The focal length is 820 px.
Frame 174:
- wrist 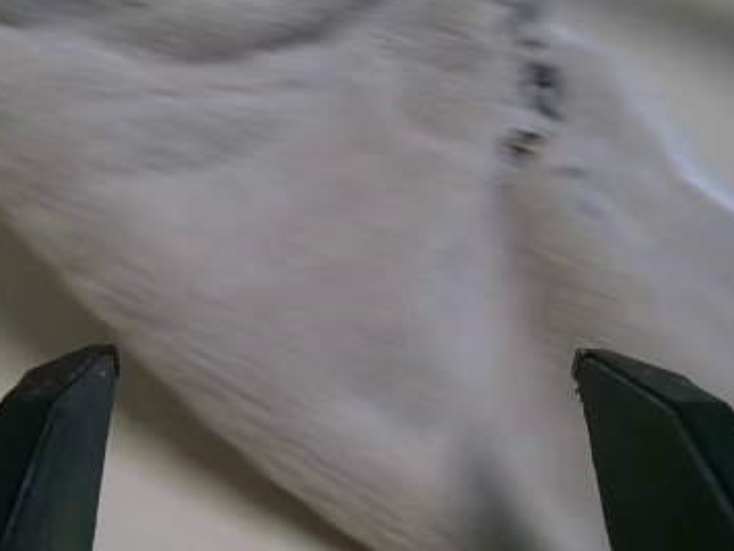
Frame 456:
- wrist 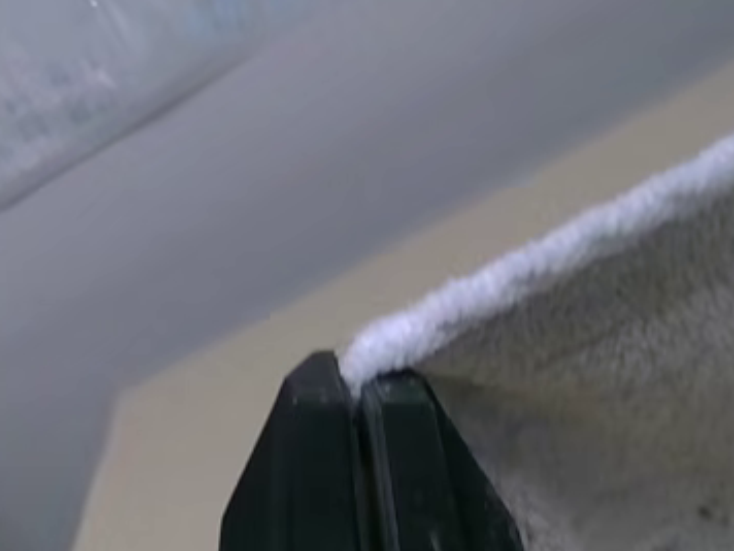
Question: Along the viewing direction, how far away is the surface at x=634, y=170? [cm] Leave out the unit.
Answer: 72.6

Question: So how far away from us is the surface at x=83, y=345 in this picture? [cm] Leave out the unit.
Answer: 114.0

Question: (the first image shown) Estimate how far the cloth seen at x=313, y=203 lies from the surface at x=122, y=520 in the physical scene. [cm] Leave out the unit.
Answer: 8.5

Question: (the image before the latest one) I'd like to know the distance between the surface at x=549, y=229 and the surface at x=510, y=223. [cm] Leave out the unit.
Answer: 1.0

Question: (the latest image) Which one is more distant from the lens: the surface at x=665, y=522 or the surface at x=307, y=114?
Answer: surface at x=307, y=114

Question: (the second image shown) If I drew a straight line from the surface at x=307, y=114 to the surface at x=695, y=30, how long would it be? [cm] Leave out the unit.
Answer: 45.9

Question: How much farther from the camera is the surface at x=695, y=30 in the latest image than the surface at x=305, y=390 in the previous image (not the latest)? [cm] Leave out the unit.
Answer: 83.9

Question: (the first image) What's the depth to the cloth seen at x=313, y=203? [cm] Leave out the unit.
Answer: 19.1

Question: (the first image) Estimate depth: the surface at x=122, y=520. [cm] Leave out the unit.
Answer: 13.9

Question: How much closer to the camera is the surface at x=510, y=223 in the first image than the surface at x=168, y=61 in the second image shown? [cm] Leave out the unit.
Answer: 79.0

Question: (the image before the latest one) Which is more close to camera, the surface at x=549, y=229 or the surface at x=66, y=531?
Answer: surface at x=66, y=531

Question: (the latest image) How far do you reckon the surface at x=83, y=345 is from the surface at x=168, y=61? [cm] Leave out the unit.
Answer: 42.6

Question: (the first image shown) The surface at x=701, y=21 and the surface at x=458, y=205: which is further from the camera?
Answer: surface at x=701, y=21

